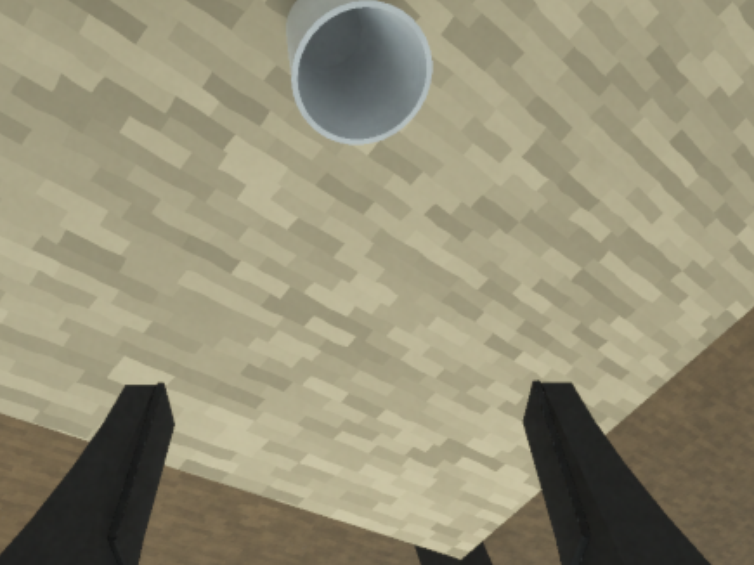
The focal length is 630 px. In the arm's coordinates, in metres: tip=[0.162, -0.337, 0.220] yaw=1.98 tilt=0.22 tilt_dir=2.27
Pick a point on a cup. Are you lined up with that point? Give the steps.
Cup: pixel (356, 64)
Where the gripper would land: (240, 40)
Offset right in the image ~ 0.070 m
Offset up in the image ~ -0.014 m
Image right, in the arm's axes = (cos(yaw), sin(yaw)) = (cos(1.98), sin(1.98)) = (-0.398, 0.917)
Image up, in the arm's axes = (-sin(yaw), cos(yaw)) = (-0.917, -0.398)
Move = offset right * image right + offset up * image up = 0.070 * (-0.398, 0.917) + (-0.014) * (-0.917, -0.398) = (-0.015, 0.070) m
Goal = tip + move = (0.162, -0.337) + (-0.015, 0.070) = (0.147, -0.267) m
Length of the move = sqrt((-0.015)**2 + 0.070**2) = 0.072 m
Lined up (within 0.02 m)? 0.072 >= 0.02, so no
